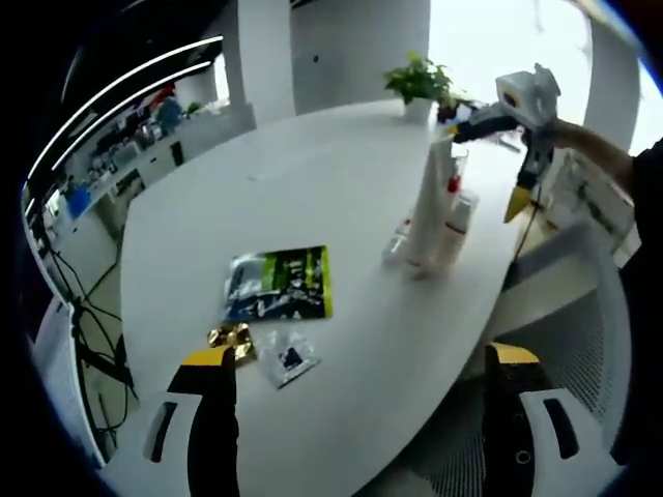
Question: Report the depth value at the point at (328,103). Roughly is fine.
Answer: 244 cm

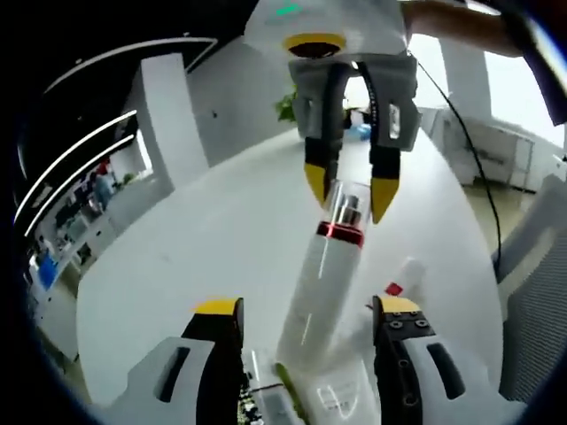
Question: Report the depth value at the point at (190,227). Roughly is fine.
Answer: 43 cm

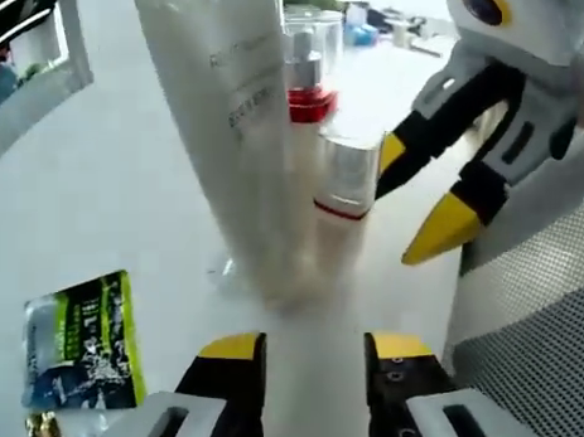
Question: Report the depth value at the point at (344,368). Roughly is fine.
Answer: 15 cm

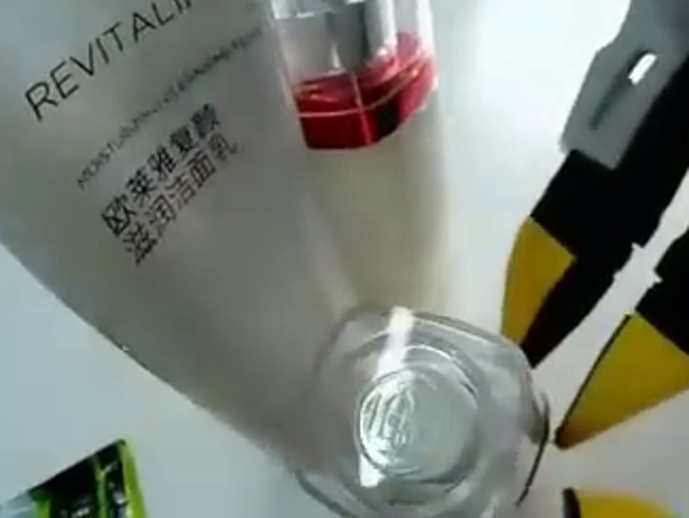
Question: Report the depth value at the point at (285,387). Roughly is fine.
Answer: 8 cm

